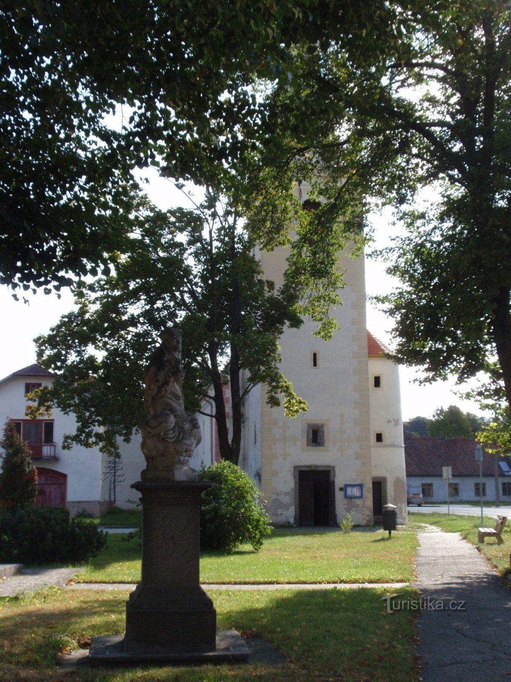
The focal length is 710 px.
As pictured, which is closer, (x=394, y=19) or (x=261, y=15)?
(x=261, y=15)

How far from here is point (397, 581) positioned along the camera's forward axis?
12.4 metres

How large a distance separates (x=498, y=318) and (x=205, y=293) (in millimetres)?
14084

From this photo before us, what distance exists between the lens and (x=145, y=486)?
7285 millimetres

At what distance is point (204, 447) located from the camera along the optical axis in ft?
173

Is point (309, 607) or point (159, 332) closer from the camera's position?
point (309, 607)

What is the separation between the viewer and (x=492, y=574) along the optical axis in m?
13.2

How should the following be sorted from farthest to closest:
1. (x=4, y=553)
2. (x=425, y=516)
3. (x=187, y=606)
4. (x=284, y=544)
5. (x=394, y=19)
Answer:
1. (x=425, y=516)
2. (x=284, y=544)
3. (x=4, y=553)
4. (x=394, y=19)
5. (x=187, y=606)

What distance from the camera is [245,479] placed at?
19906 mm

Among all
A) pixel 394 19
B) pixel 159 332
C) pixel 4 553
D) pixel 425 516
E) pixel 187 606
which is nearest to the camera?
pixel 187 606

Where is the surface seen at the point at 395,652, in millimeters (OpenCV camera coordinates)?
(1408, 3122, 7164)

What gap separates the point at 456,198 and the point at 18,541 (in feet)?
36.7

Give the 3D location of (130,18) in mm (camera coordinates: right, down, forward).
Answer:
(-1348, -3462, 7672)

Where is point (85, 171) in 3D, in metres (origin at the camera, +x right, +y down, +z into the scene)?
(-2.33, -2.31, 9.76)

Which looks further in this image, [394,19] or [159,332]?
[159,332]

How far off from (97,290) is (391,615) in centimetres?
835

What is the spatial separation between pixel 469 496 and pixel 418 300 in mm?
59387

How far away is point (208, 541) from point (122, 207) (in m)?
11.3

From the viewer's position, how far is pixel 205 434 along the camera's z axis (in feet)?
176

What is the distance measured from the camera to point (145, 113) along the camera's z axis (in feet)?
31.2

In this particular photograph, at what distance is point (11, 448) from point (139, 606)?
25218 mm

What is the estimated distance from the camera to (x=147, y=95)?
30.0 feet

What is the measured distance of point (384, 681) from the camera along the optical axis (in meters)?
6.23
